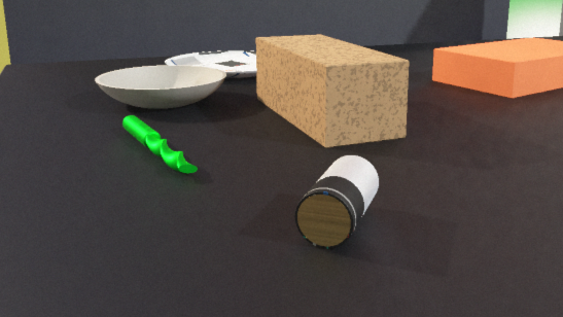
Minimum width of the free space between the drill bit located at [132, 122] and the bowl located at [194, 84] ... 3.5 centimeters
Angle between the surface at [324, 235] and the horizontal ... 90°
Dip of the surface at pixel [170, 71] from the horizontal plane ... 52°
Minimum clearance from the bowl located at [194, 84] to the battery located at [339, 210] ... 20.0 centimeters
